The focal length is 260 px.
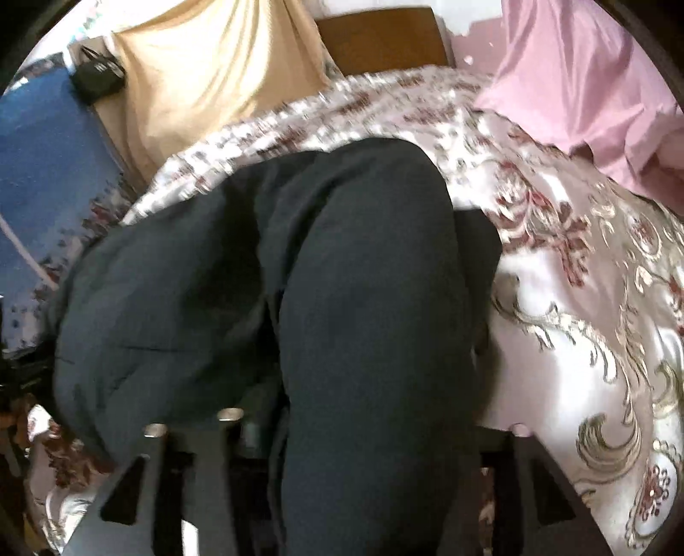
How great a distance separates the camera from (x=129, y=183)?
1.005 metres

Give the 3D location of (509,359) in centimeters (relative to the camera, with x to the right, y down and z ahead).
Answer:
(10.9, 4.0, 13.7)

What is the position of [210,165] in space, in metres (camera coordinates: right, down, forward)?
(-0.373, -0.383, 0.639)

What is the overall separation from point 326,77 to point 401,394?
1683 millimetres

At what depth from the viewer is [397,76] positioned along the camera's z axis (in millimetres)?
962

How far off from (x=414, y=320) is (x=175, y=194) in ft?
2.286

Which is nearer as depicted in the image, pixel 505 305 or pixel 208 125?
pixel 505 305

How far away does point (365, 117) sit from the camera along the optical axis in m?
0.565

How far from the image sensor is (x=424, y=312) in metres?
0.080

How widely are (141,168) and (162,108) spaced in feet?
1.215

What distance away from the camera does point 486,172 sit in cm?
27.0

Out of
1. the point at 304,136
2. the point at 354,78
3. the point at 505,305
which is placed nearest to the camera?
the point at 505,305

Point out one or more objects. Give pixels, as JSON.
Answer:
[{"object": "floral cover", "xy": [576, 299]}, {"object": "black bag", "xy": [96, 77]}, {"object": "wooden headboard", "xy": [380, 38]}]

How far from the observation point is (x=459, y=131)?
35.2 centimetres

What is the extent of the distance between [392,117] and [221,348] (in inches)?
25.76

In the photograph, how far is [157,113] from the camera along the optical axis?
86.1 centimetres

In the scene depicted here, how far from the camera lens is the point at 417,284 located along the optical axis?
0.085 meters

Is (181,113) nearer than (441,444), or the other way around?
(441,444)
